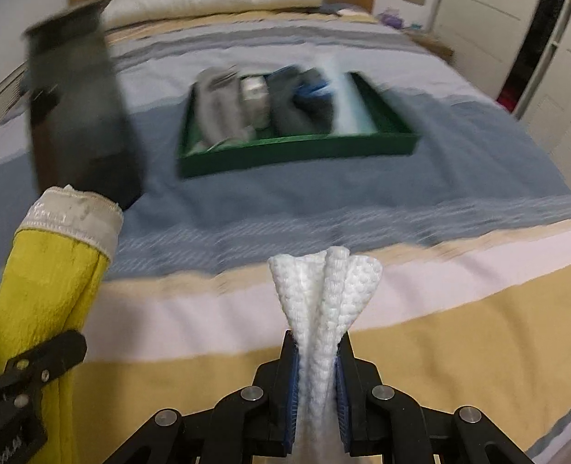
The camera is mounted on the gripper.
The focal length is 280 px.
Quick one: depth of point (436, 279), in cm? 24.9 cm
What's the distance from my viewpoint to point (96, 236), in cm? 11.8 cm
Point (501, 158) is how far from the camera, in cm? 38.5 cm
